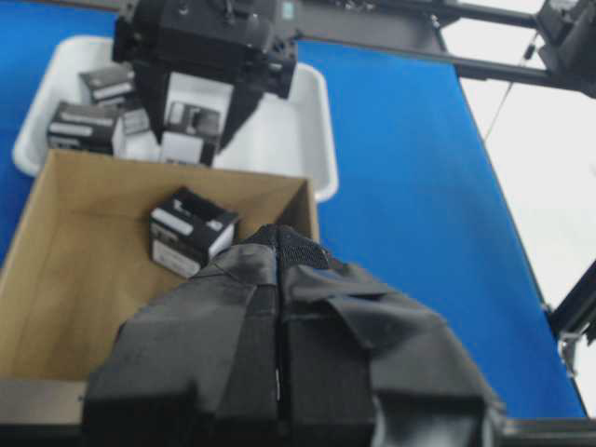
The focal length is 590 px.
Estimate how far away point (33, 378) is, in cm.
42.4
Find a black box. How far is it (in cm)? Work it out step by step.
Location: (191, 228)
Endpoints: (170, 269), (206, 199)
Span in the image = sqrt((206 - 170)**2 + (269 - 199)**2) = 79 px
Actual span ~ 6.6 cm
Depth = focal length * actual span / span in the image = 590 * 6.6 / 79 = 49.3 cm
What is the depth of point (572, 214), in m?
0.66
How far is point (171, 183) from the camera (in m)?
0.51
